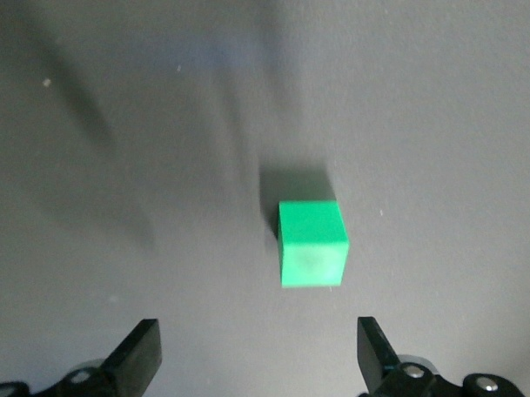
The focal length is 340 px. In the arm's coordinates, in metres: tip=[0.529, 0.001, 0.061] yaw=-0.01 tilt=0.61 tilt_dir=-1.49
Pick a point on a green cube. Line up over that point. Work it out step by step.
Green cube: pixel (312, 243)
Spot straight below the gripper: (257, 241)
Offset right in the image ≈ 0.030 m
Offset up in the image ≈ 0.029 m
Image right, in the arm's axes = (cos(yaw), sin(yaw)) = (cos(-0.01), sin(-0.01)) = (1.000, -0.010)
Image up, in the arm's axes = (-sin(yaw), cos(yaw)) = (0.010, 1.000)
Move = offset right × image right + offset up × image up = 0.030 × (1.000, -0.010) + 0.029 × (0.010, 1.000) = (0.030, 0.029) m
Goal = tip + move = (0.529, 0.001) + (0.030, 0.029) = (0.559, 0.030) m
Length of the move = √(0.030² + 0.029²) = 0.042 m
Lined up before the move (within 0.02 m)? 0.042 ≥ 0.02, so no
